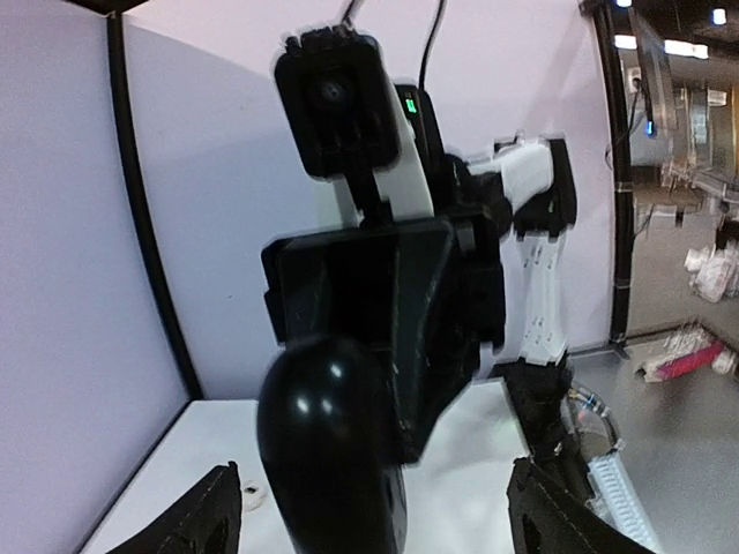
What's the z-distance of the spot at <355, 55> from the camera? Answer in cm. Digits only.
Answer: 11.5
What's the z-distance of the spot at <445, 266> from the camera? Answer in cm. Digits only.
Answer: 13.0
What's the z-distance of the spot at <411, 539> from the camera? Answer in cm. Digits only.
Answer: 44.3
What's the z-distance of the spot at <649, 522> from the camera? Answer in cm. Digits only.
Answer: 35.3
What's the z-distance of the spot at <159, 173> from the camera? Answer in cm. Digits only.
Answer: 77.0
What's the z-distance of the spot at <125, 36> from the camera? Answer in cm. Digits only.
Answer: 67.3
